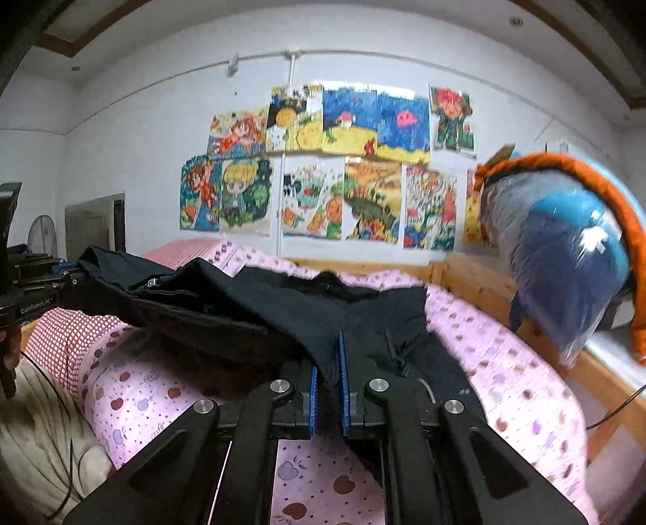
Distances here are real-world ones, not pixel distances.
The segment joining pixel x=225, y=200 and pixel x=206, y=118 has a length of 459 mm.
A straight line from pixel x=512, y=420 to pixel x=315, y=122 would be 1150 mm long.
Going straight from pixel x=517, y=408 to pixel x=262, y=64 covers 1487 mm.
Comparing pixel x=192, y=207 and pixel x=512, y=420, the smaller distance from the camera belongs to pixel x=512, y=420.
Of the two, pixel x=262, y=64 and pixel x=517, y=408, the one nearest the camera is pixel x=517, y=408.
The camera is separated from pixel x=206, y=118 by 971 mm.
